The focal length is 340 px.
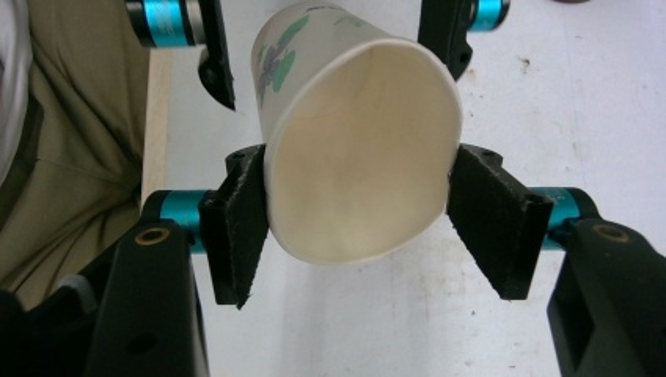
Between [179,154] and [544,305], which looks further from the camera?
[544,305]

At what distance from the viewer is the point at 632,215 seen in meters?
0.26

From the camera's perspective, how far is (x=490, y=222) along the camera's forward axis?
0.276ft

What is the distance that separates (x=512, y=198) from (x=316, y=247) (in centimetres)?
5.7

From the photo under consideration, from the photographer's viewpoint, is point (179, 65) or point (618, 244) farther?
point (179, 65)

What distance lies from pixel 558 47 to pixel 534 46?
0.02 m

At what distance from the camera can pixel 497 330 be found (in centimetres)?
23.0

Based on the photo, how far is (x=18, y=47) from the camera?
26.7 centimetres

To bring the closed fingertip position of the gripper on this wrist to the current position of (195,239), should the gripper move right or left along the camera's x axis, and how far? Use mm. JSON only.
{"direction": "left", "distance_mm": 39}

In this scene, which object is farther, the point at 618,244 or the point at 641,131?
the point at 641,131

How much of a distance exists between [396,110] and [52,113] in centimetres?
29.9

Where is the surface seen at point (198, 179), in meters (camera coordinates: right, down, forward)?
(-0.083, -0.005, 0.212)

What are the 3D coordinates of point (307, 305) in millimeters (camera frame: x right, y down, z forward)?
(-16, 73, 211)

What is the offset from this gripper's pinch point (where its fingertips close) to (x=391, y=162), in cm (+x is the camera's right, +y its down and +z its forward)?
(1.3, -1.6, 1.3)

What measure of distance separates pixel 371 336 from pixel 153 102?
0.20m

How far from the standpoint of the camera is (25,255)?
10.35 inches

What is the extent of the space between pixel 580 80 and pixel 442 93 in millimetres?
251

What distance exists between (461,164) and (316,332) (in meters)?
0.15

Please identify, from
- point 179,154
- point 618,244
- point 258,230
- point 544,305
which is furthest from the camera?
point 544,305

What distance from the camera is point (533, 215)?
7.1 centimetres

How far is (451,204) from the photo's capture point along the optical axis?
0.11 meters

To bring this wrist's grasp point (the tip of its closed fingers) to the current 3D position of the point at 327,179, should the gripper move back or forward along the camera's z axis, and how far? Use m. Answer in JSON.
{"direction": "forward", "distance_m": 0.019}

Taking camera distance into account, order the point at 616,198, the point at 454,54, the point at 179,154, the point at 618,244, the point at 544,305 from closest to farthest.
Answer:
the point at 618,244
the point at 454,54
the point at 179,154
the point at 544,305
the point at 616,198

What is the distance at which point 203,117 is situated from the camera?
0.22 m

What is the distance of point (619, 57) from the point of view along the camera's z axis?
282mm

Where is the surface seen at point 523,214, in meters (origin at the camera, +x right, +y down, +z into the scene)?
(0.040, 0.006, 0.071)

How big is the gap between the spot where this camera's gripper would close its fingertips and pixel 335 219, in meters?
0.01
